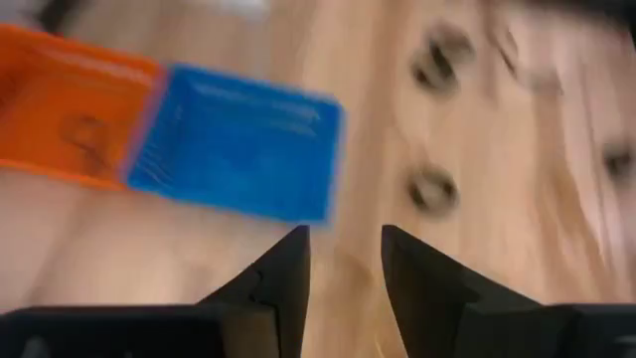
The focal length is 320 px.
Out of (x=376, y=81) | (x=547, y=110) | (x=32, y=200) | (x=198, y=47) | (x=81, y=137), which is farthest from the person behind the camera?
(x=547, y=110)

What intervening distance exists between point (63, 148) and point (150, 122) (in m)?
0.10

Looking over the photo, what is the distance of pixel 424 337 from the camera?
7.3cm

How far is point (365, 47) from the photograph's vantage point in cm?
39.4

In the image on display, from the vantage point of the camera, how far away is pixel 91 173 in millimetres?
278

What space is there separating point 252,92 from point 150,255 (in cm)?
16.3

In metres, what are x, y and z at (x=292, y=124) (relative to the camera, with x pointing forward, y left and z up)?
(0.316, 0.027, 0.056)

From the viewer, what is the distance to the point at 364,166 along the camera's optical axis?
33.4 cm

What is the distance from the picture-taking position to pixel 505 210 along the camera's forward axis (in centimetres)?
34.7

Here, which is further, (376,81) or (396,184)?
(376,81)

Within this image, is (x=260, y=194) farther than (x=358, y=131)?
No

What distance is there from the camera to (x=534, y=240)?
341mm

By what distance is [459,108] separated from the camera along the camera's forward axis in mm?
386

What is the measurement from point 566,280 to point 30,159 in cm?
52.3

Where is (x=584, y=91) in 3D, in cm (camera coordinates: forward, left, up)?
(44.0, -36.6, 12.4)

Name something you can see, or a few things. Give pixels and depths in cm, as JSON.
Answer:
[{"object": "orange bin", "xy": [69, 113], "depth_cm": 29.3}, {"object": "blue bin", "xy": [238, 149], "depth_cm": 31.4}]

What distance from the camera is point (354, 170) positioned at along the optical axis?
33.0 cm

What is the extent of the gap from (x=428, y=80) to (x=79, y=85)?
374 mm
